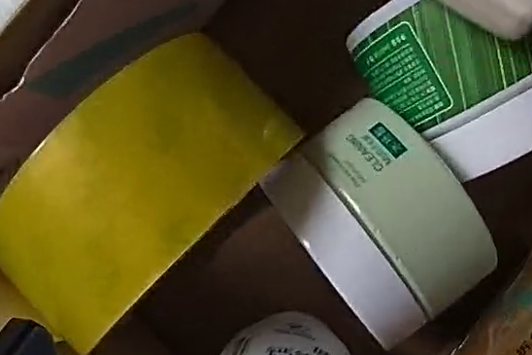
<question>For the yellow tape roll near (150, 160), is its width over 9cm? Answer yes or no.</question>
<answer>no</answer>
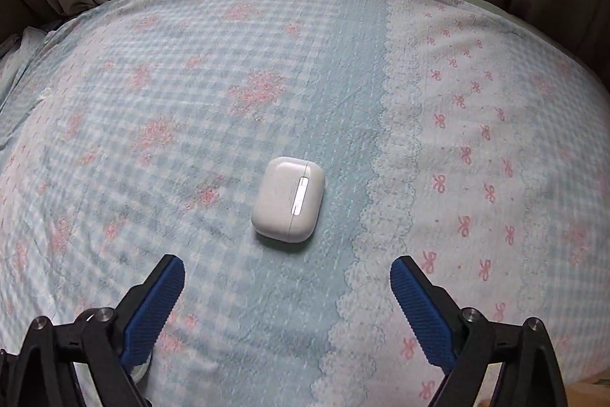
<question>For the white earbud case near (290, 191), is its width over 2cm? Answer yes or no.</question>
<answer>yes</answer>
